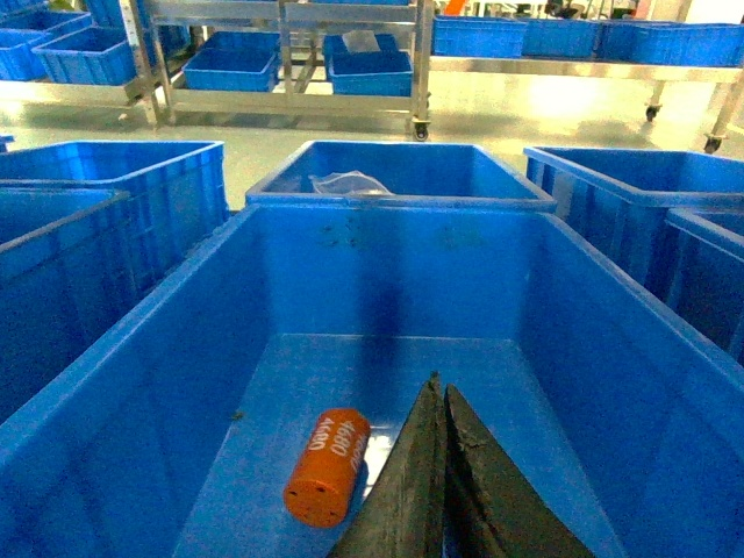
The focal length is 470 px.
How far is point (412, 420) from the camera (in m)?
0.083
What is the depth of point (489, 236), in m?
0.497
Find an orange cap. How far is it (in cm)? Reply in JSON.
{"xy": [319, 491], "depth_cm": 30.0}
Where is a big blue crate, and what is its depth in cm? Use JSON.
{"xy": [65, 264], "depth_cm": 42.4}
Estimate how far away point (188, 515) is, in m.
0.324
